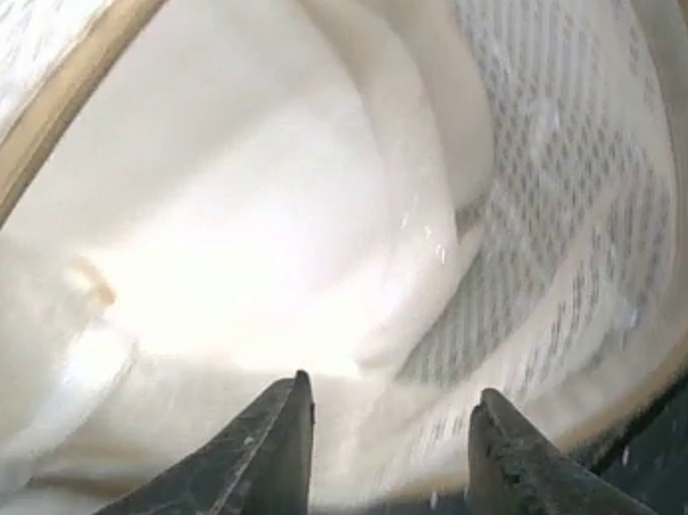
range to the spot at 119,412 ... 16 cm
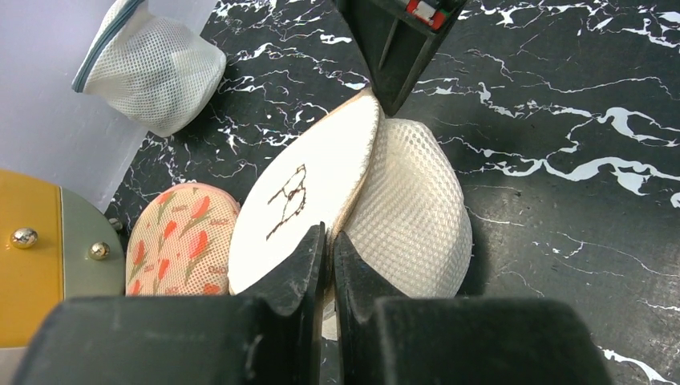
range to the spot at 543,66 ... 29 cm
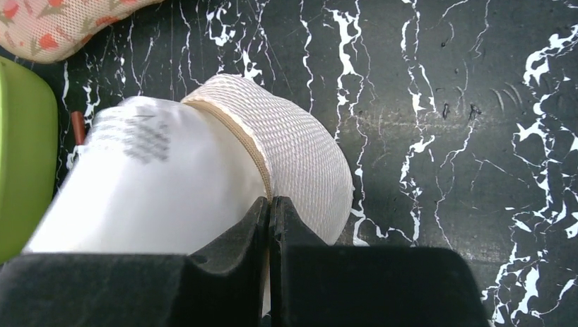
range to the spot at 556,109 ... 24 cm
